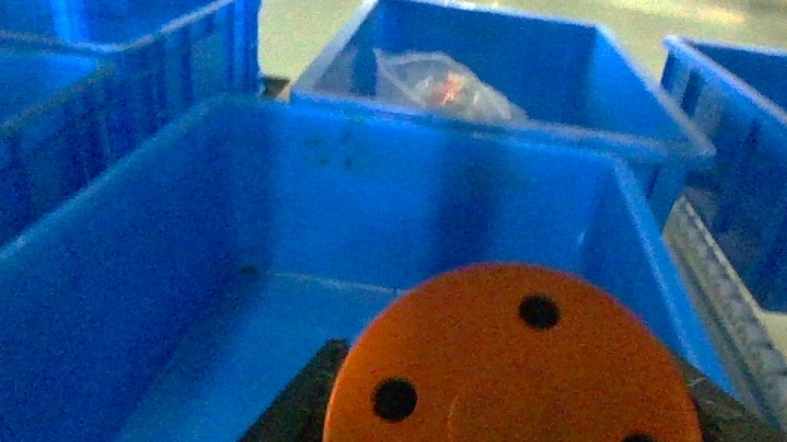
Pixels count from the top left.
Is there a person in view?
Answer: No, nobody is in view.
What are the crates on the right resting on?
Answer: What looks like a roller conveyor.
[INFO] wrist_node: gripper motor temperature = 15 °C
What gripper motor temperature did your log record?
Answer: The log recorded a gripper motor temperature of 15 °C.
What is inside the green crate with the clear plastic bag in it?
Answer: That crate is blue, not green.
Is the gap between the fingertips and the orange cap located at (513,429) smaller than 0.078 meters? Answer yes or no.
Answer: Yes
